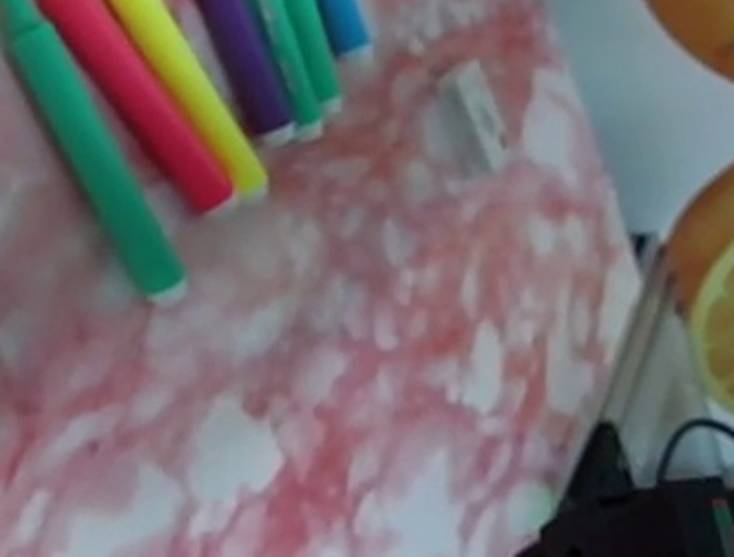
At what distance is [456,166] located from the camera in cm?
48.7

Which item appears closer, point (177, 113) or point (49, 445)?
point (49, 445)

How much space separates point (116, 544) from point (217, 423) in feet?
0.202

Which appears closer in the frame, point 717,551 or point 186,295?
point 717,551

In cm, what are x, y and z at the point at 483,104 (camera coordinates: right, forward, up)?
(6.2, 49.4, 9.1)

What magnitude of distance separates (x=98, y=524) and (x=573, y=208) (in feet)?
1.357

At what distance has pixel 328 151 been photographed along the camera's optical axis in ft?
1.304

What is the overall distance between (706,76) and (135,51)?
495mm

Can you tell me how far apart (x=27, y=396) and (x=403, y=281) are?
0.207 m

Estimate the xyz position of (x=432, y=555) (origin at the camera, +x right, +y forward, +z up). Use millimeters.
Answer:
(32, 430, -131)

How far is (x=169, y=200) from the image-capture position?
0.321m

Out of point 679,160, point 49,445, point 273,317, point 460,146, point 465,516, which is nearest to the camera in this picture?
point 49,445

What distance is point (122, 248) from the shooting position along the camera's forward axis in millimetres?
294

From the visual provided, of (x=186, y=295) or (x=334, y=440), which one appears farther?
(x=334, y=440)

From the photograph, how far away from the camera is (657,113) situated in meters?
0.694

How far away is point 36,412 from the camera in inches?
10.48

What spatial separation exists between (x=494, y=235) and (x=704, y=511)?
37.5 centimetres

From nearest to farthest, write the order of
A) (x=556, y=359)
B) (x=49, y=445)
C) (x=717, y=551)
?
(x=717, y=551) < (x=49, y=445) < (x=556, y=359)

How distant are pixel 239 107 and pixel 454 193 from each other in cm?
15.9

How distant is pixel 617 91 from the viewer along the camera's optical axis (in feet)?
2.295

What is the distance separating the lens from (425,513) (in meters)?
0.429

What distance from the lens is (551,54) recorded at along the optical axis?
61.5cm

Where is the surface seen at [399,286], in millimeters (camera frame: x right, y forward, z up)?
(14, 429, -4)
